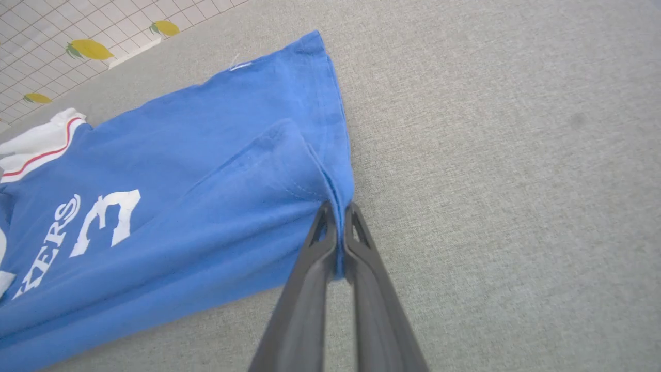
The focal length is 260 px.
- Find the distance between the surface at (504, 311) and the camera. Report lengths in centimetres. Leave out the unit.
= 15.0
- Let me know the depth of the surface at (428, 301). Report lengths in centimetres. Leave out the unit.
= 15.7
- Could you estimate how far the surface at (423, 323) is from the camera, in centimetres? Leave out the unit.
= 15.3
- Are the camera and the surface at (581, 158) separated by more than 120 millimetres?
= Yep.
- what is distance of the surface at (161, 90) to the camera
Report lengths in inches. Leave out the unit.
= 11.5
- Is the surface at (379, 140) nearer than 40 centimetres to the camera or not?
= Yep.
